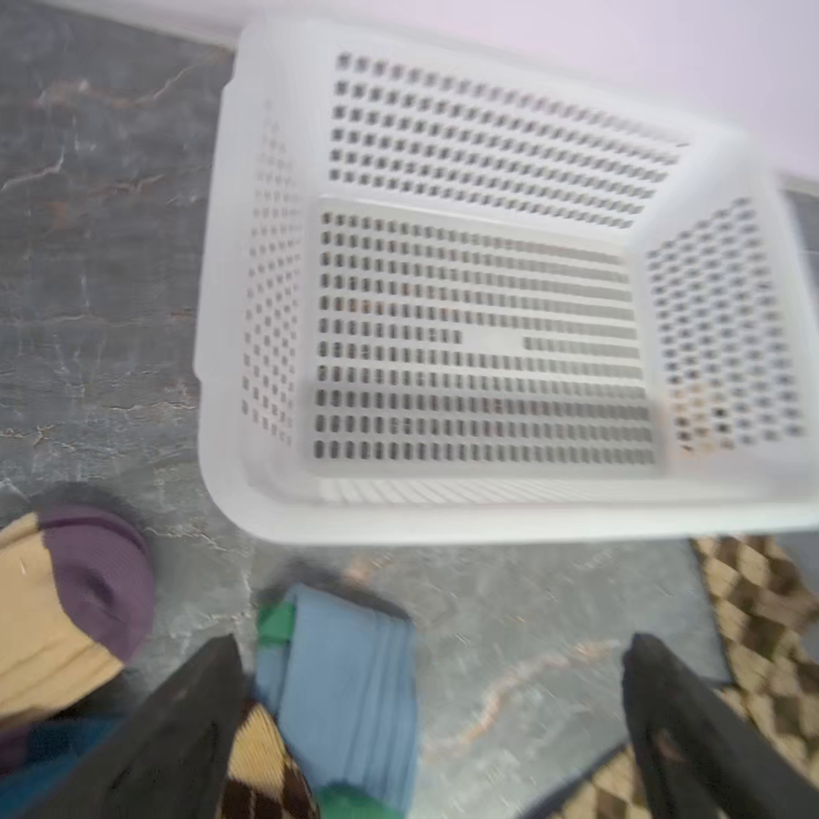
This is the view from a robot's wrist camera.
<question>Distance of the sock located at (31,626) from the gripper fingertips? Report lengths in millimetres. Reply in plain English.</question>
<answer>It measures 229 millimeters.</answer>
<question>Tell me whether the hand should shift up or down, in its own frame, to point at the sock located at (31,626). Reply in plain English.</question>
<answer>It's down in the gripper's frame.</answer>
